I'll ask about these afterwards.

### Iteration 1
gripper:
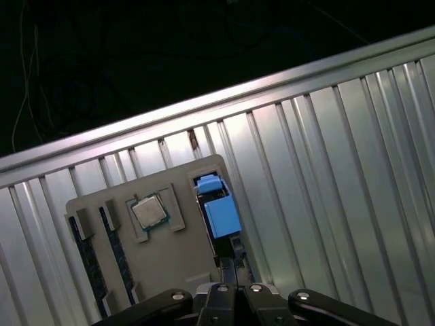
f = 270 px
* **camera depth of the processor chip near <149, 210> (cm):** 33
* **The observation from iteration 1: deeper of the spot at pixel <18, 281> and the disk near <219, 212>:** spot at pixel <18, 281>
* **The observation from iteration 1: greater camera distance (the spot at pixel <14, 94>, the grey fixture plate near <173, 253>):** spot at pixel <14, 94>

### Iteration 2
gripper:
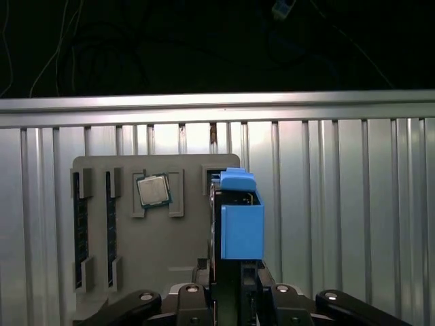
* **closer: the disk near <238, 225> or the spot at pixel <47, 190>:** disk near <238, 225>

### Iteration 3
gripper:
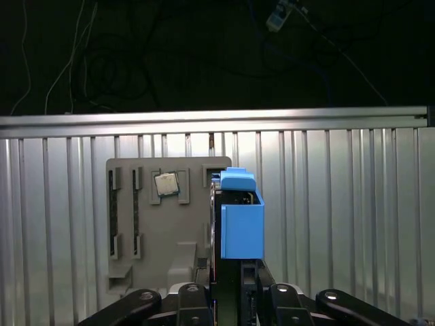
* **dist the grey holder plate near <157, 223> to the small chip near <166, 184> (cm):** 7
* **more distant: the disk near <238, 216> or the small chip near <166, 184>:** small chip

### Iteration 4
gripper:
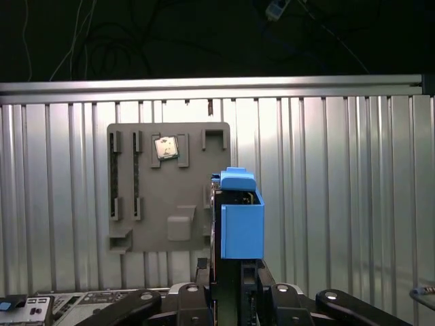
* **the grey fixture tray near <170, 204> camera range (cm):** 45
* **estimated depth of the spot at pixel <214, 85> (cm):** 46

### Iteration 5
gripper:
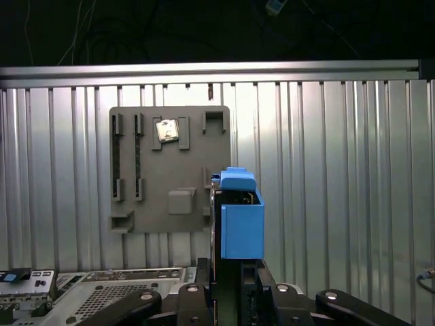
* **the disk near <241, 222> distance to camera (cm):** 12
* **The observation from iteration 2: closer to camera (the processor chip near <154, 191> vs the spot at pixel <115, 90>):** processor chip near <154, 191>
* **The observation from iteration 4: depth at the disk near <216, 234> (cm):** 13
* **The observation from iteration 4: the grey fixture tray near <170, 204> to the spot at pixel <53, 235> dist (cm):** 21
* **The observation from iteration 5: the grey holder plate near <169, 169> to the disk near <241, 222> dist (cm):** 36
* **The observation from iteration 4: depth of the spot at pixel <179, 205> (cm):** 46
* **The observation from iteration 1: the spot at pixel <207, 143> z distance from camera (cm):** 35
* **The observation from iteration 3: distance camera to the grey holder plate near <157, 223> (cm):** 44
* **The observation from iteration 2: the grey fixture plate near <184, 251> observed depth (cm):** 33
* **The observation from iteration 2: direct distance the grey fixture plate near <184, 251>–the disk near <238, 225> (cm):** 23
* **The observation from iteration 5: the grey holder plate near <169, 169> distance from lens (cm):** 46
